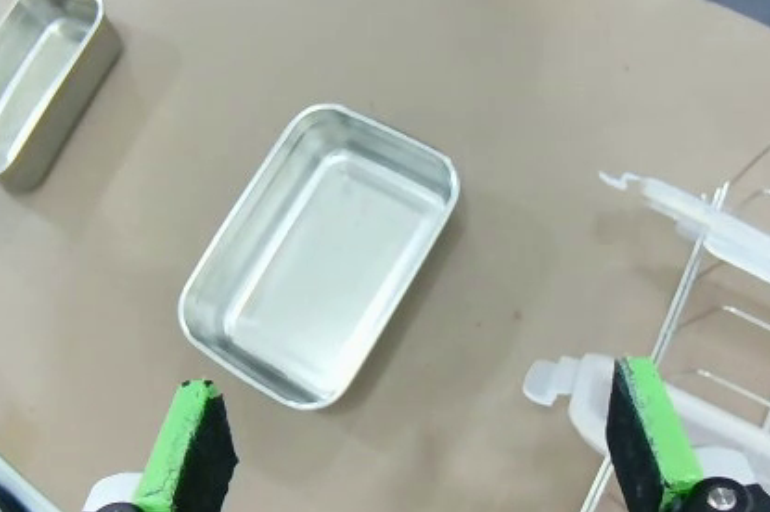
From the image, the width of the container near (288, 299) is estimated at 12.6 cm.
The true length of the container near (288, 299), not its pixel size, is 19.6 cm.
